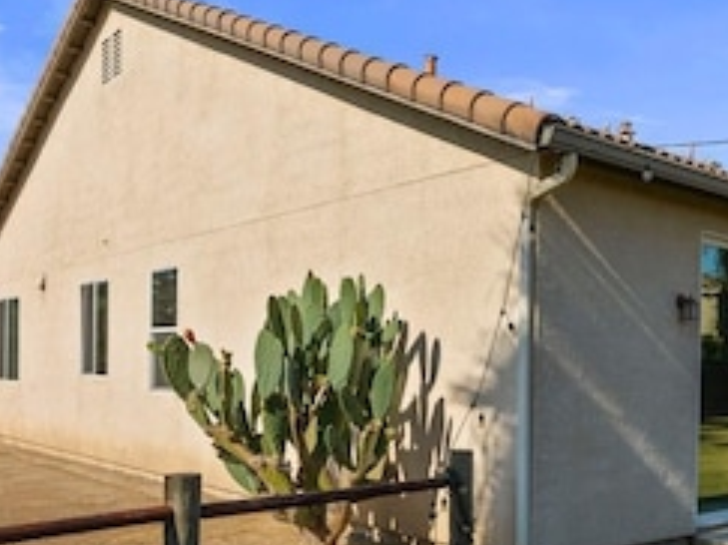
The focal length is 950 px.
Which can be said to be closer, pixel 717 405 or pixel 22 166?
pixel 717 405

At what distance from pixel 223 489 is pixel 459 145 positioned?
206 inches

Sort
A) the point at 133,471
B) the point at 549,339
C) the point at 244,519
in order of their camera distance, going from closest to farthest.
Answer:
the point at 549,339 < the point at 244,519 < the point at 133,471

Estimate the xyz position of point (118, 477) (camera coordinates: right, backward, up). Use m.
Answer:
(-2.99, -12.50, -2.61)

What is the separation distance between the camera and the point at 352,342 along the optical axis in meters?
6.83

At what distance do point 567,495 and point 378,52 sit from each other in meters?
3.89

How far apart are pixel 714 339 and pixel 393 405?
2703 millimetres

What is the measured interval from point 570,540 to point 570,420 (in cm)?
85

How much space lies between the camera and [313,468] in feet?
23.5

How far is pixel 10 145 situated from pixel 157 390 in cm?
638

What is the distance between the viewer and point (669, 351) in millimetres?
7090

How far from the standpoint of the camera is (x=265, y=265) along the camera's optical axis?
984 centimetres

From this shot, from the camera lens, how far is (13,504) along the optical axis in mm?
10604

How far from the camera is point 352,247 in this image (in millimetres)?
8416

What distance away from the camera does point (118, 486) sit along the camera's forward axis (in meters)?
11.7

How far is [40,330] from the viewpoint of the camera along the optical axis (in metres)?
16.0

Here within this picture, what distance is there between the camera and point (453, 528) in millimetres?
5977

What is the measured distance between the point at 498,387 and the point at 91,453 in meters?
8.76

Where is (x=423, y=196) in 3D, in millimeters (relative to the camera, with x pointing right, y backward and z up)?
(495, -7507, 571)

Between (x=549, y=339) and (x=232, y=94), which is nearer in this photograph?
(x=549, y=339)

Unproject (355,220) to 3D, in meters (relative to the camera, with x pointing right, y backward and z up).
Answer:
(-0.03, -8.39, 0.42)

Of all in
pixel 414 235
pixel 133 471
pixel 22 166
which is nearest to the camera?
pixel 414 235

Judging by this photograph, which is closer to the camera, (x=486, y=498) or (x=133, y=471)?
(x=486, y=498)
